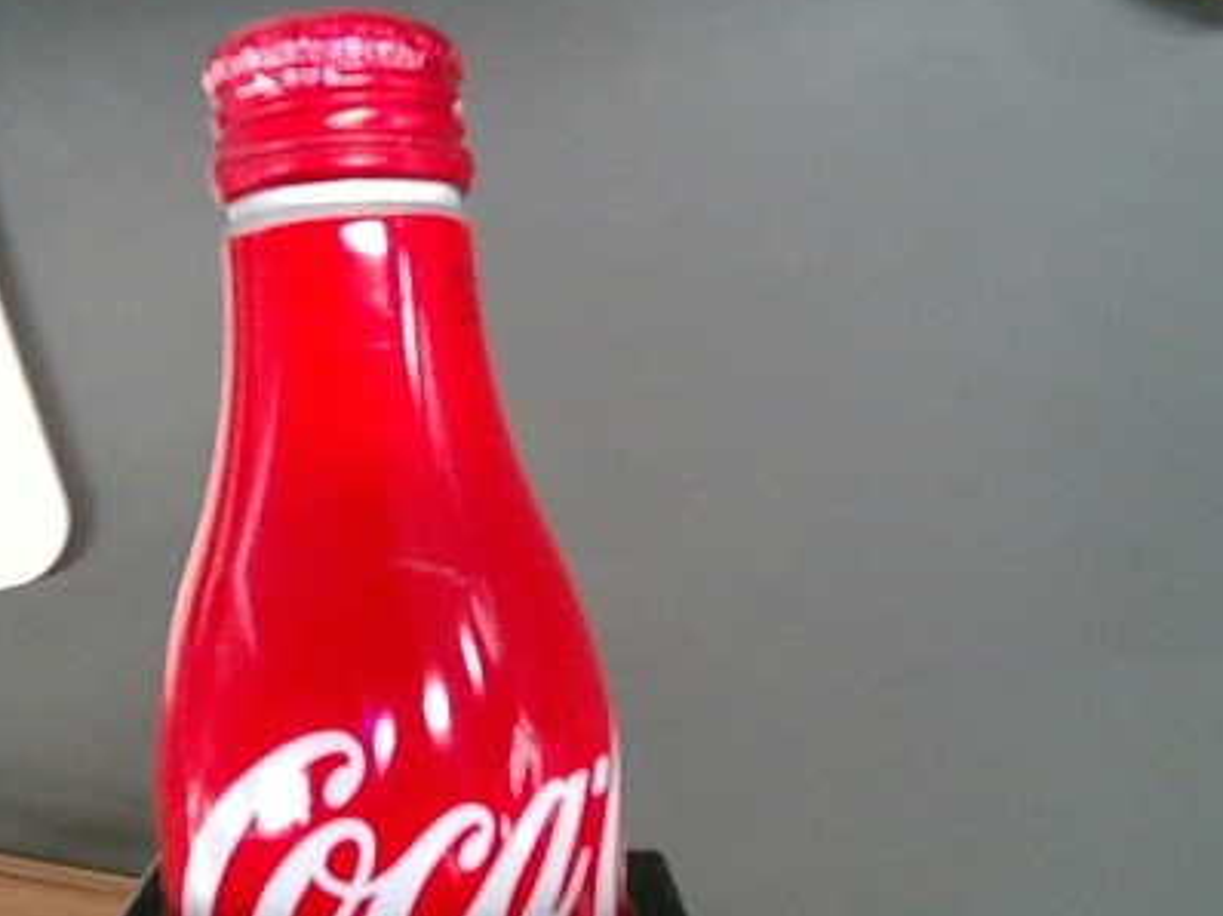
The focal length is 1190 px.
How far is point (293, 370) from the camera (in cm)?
11.5
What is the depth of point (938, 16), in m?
0.469
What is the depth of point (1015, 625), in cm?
53.3
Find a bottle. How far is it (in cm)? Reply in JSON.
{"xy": [388, 745], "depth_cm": 10.7}
